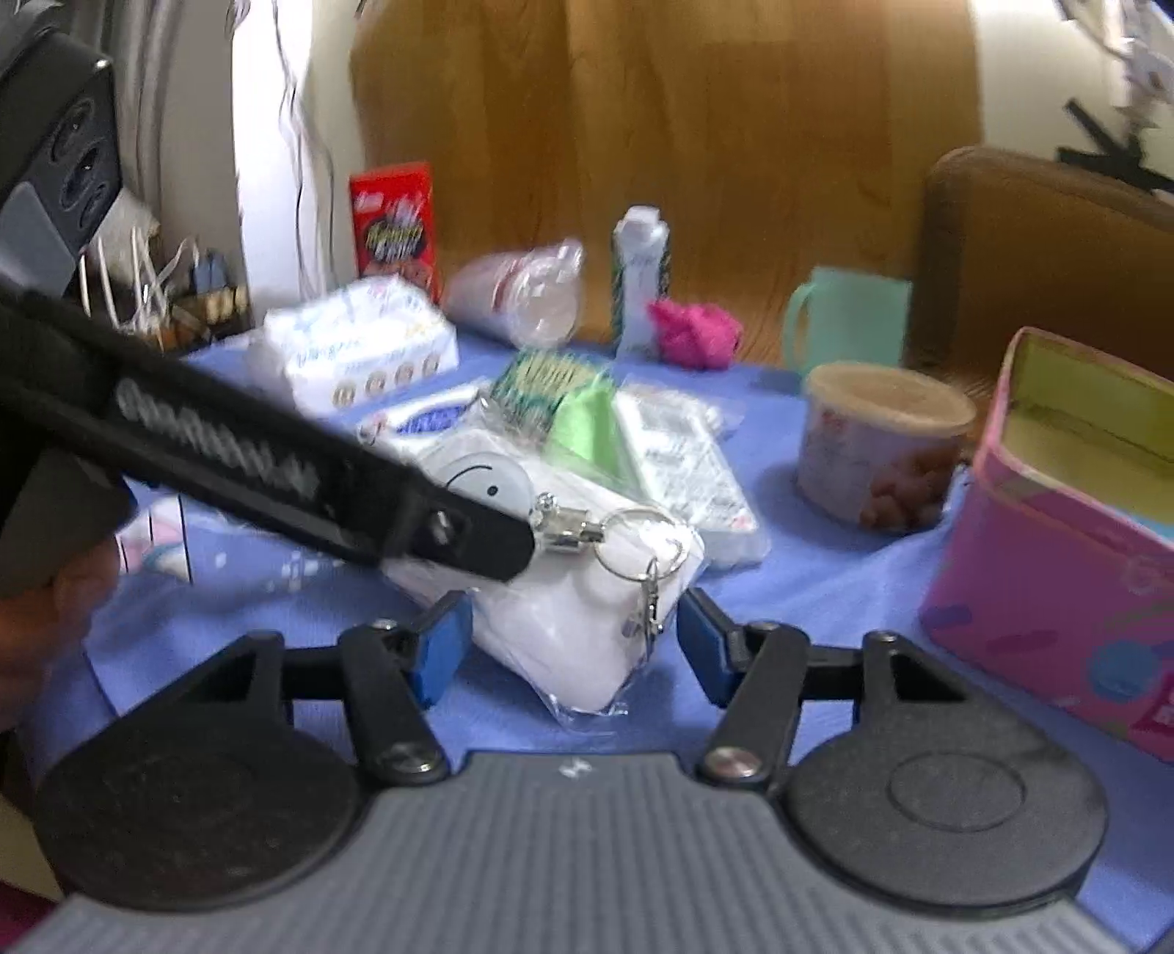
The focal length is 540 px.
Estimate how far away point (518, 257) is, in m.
0.49
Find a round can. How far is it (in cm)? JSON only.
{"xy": [882, 435], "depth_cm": 19.2}
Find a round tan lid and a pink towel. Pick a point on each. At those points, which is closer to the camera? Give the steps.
Round tan lid: at (894, 398), depth: about 21.1 cm
Pink towel: at (698, 336), depth: about 41.8 cm
Depths: 21.1 < 41.8
Closer to the camera: round tan lid
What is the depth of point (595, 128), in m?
0.49
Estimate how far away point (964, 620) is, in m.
0.14
